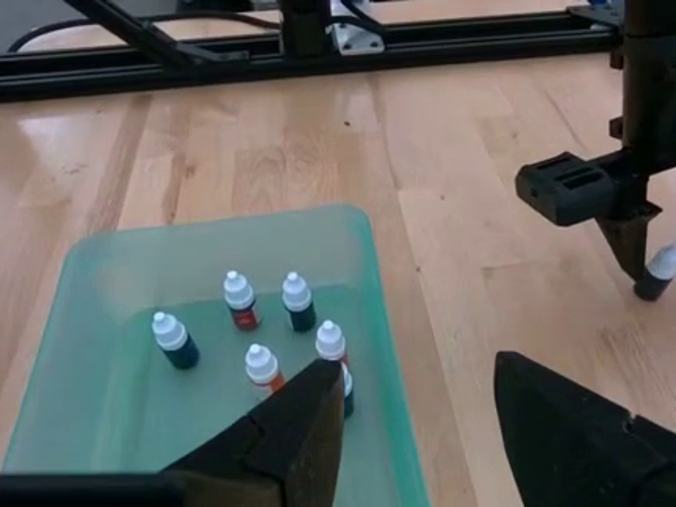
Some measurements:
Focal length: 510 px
Query: Answer false or true: in the wrist camera view, the gripper is to the left of the bottle at pixel (176,343).
Result: false
Query: Sliding the bottle at pixel (176,343) toward the white cap at pixel (329,345)? Push it left or right, as the camera sees it?
Result: right
